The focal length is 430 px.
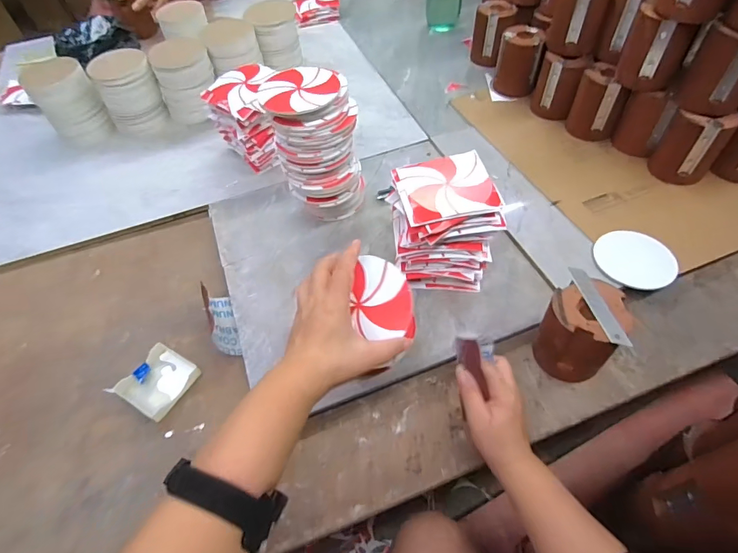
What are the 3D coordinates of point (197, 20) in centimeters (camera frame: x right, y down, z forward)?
(-37.6, -56.2, 93.8)

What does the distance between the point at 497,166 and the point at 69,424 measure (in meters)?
0.697

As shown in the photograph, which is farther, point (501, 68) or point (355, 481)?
point (501, 68)

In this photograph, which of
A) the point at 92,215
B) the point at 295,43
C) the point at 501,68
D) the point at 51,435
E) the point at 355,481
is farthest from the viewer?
the point at 295,43

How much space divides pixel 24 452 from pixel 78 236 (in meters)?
0.341

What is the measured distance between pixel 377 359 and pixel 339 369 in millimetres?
36

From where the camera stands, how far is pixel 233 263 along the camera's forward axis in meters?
0.616

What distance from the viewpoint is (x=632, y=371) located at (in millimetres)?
496

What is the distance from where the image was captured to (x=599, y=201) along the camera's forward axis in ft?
2.130

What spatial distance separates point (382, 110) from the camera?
82.5cm

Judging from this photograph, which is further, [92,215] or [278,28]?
[278,28]

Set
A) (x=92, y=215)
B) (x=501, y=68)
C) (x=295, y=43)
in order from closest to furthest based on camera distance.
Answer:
1. (x=92, y=215)
2. (x=501, y=68)
3. (x=295, y=43)

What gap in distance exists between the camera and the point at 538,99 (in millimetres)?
774

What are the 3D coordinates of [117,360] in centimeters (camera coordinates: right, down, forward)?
(-32.4, 10.8, 55.1)

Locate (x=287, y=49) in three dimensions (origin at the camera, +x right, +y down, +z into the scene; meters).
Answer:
(-0.167, -0.466, 0.877)

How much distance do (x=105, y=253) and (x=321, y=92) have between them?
0.429m

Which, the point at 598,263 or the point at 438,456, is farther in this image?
the point at 598,263

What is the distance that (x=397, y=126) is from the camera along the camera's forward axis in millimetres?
798

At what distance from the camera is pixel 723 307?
0.543 m

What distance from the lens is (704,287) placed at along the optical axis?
1.843ft

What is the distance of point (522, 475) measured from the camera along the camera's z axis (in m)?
0.393

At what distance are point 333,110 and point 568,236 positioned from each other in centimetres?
36.8

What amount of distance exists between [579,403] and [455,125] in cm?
52.3
